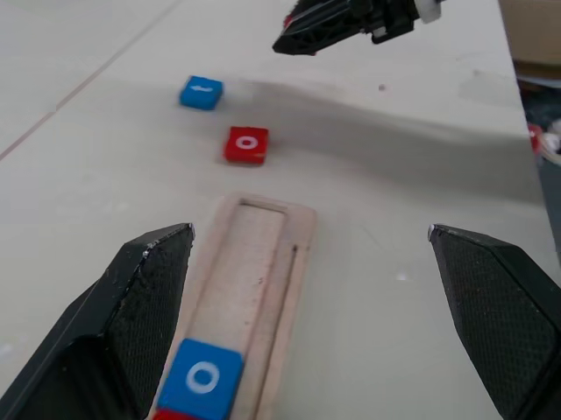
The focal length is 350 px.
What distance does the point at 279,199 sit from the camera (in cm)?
23.6

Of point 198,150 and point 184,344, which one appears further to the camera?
point 198,150

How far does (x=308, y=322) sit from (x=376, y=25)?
195 mm

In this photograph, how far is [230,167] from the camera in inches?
9.89

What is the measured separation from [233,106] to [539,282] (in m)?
0.27

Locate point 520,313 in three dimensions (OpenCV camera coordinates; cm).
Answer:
(4.6, 2.0, 6.5)

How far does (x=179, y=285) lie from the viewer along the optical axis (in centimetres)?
9.1

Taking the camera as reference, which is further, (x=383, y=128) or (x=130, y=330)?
(x=383, y=128)

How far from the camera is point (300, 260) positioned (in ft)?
0.67

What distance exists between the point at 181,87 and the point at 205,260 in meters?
0.18

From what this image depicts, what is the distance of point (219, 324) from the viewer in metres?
0.18

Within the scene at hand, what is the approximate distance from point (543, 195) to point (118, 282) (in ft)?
0.97

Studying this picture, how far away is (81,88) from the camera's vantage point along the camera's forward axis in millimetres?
298

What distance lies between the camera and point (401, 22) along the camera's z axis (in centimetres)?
22.6

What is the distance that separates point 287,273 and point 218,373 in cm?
6.5

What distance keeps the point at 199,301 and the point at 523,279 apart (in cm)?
15.3

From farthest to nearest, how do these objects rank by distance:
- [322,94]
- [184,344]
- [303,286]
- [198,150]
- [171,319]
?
[322,94] > [198,150] > [303,286] > [184,344] > [171,319]

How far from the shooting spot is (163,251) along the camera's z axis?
8.0cm

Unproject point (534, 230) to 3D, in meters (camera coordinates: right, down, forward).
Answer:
(0.173, 0.013, 0.232)

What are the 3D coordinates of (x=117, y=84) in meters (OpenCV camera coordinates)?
(-0.145, -0.113, 0.304)

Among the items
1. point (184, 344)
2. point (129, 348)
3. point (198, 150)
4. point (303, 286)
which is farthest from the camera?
point (198, 150)

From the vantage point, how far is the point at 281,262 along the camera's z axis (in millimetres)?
202

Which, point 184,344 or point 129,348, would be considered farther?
point 184,344
